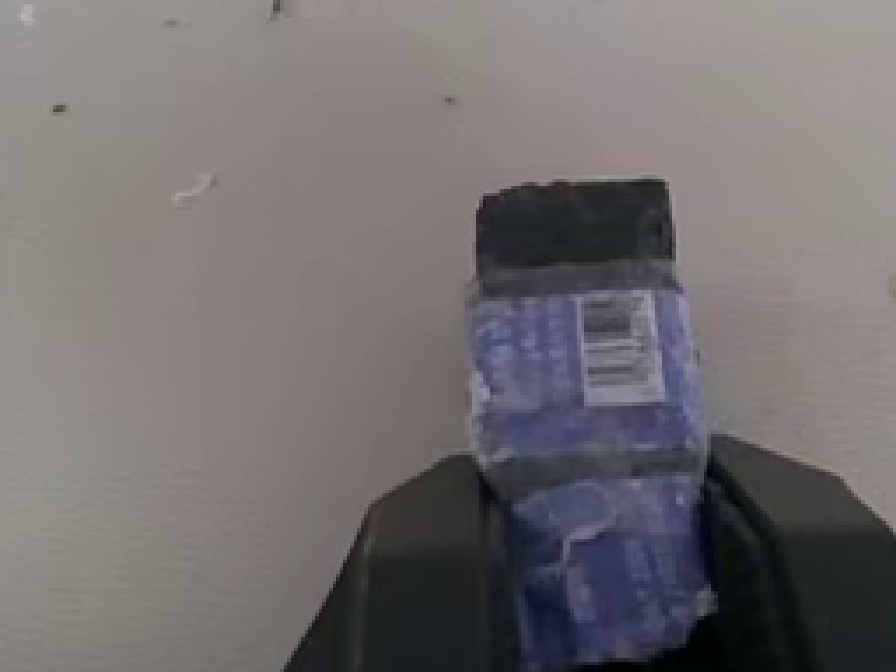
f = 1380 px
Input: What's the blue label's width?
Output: approximately 1.2 centimeters
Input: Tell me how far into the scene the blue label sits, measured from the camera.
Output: approximately 8.9 centimeters
